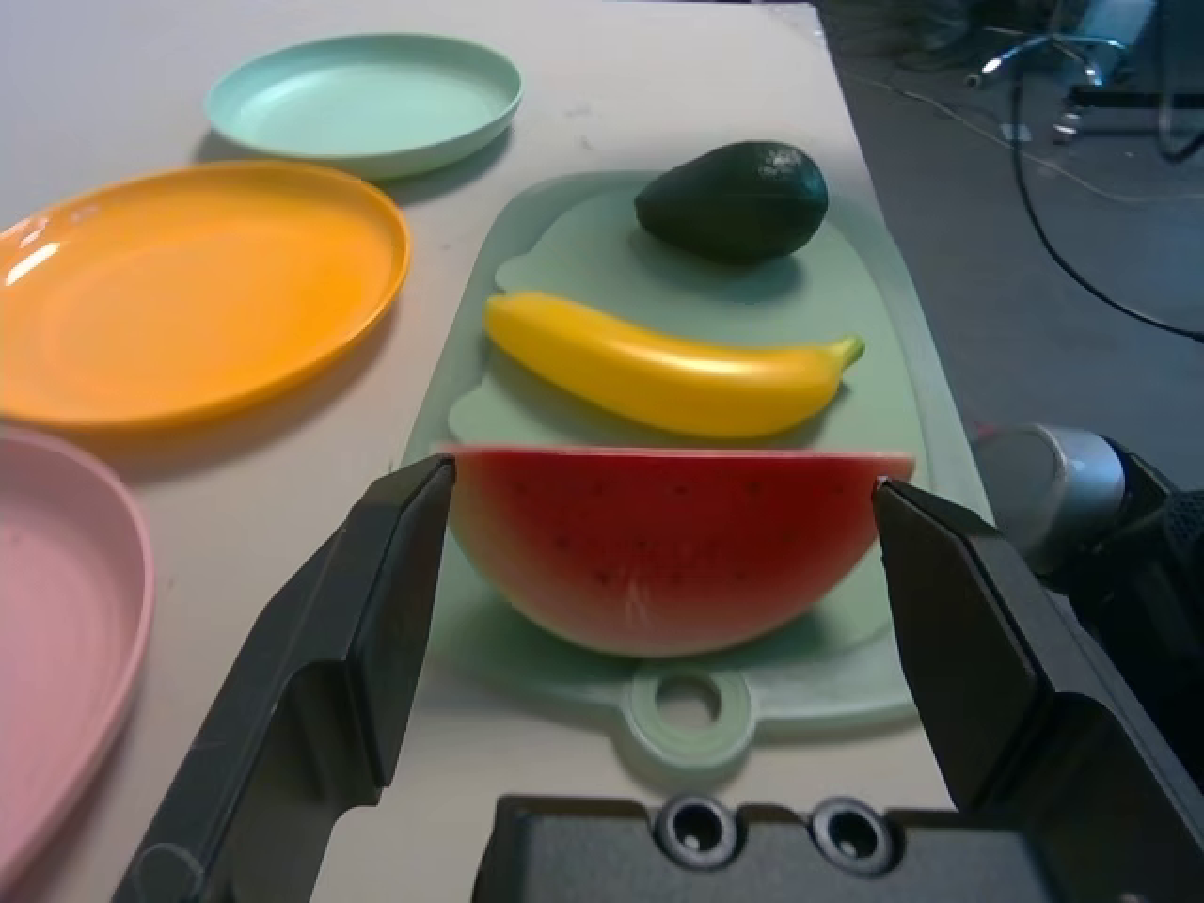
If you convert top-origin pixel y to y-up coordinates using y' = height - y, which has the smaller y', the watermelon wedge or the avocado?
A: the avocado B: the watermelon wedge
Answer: B
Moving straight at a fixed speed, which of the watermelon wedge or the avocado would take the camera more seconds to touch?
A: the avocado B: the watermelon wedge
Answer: A
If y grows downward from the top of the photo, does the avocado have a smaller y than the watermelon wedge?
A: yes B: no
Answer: A
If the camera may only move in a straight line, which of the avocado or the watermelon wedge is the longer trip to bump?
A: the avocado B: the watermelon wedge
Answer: A
